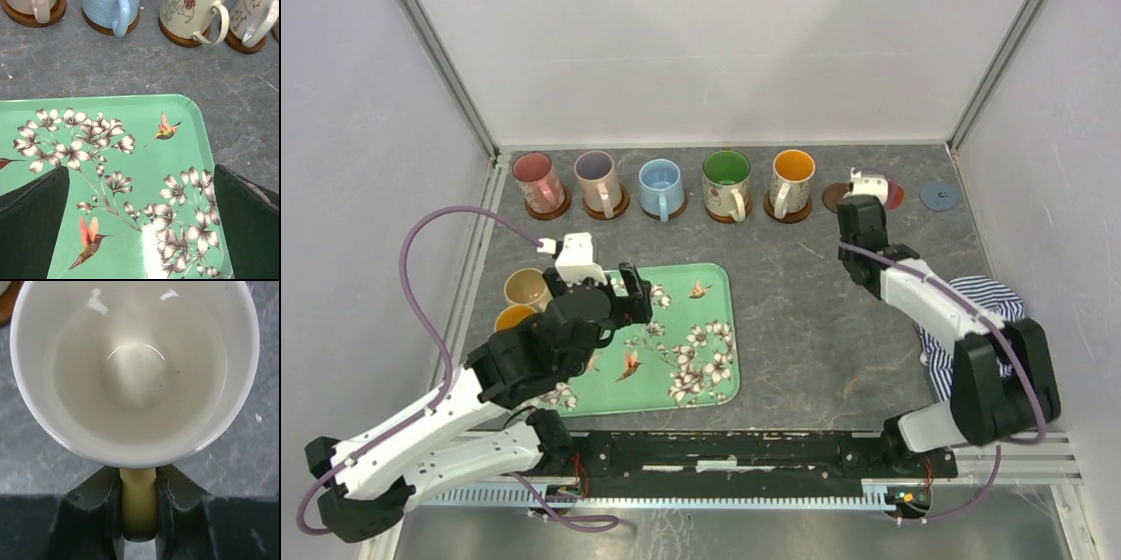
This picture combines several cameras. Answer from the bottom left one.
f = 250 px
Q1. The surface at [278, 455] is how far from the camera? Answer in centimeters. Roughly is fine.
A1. 28 centimeters

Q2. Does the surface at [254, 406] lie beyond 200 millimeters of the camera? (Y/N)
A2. Y

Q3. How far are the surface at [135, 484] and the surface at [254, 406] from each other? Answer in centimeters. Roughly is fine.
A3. 23 centimeters

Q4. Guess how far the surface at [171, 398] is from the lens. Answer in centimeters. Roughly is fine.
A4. 12 centimeters

